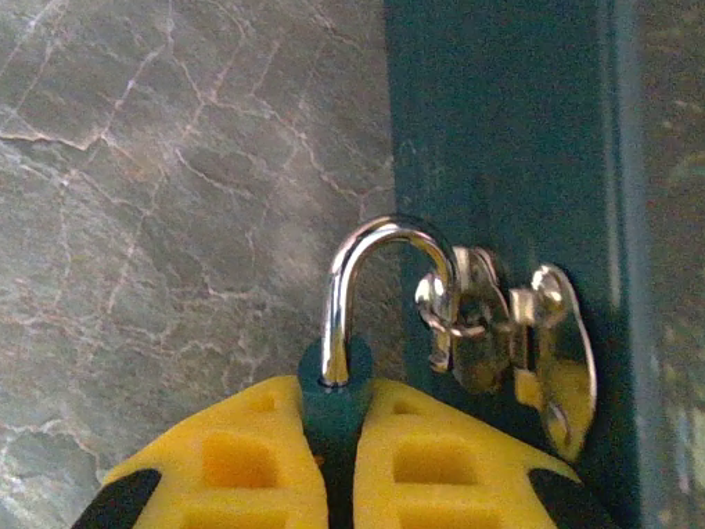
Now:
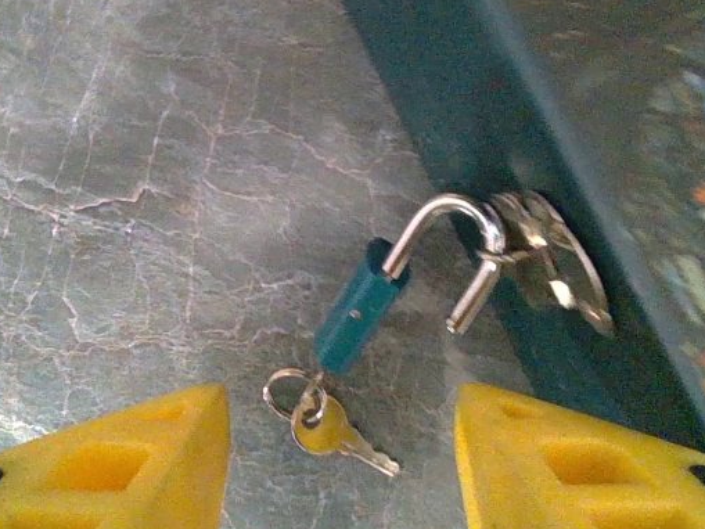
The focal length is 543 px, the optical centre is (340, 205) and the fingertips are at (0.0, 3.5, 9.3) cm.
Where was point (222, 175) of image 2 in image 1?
[199, 150]
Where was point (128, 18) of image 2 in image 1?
out of view
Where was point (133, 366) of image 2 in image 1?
[24, 348]
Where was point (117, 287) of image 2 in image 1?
[30, 247]
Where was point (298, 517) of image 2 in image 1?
out of view
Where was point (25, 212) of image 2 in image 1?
out of view
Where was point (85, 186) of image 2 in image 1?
[22, 111]
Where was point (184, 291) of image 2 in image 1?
[114, 274]
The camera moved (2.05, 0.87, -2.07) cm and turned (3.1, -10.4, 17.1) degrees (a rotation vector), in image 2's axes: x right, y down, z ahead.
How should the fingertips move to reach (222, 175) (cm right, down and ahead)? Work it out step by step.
In image 1: (199, 150)
Lens distortion: small
Corrected for the turn = (199, 150) rotated by (-3.1, 10.4, -17.1) degrees = (294, 208)
Parallax in x = 294 − 222 = 72 px
Pixels from centre = 294 − 340 = -46 px
Depth = (focal length × move right − pixels from centre × move ahead) ÷ parallax = (543 × 2.05 − (-46) × (-2.07)) ÷ 72 = (1113.15 − 95.22) ÷ 72 = 1017.93 ÷ 72 = 14.1 cm
Right of the camera = (x − centre x) × depth ÷ focal length = (222 − 340) × 14.1 ÷ 543 = -3.1 cm
Down from the camera = (y − centre y) × depth ÷ focal length = (175 − 205) × 14.1 ÷ 543 = -0.8 cm
Offset = (right, down, depth) − fingertips = (-3.1, -0.8, 14.1) − (0.0, 3.5, 9.3) = (-3.1, -4.3, 4.8) cm
Would the fingertips close on that exact spot? no
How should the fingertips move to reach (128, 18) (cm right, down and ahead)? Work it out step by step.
In image 1: out of view, so can't triangulate
Depth ≈ 14.3 cm
Right of the camera = (x − centre x) × depth ÷ focal length = (128 − 340) × 14.3 ÷ 543 = -5.6 cm
Down from the camera = (y − centre y) × depth ÷ focal length = (18 − 205) × 14.3 ÷ 543 = -4.9 cm
Offset = (right, down, depth) − fingertips = (-5.6, -4.9, 14.3) − (0.0, 3.5, 9.3) = (-5.6, -8.4, 5.0) cm
Would the fingertips close on that exact spot? no
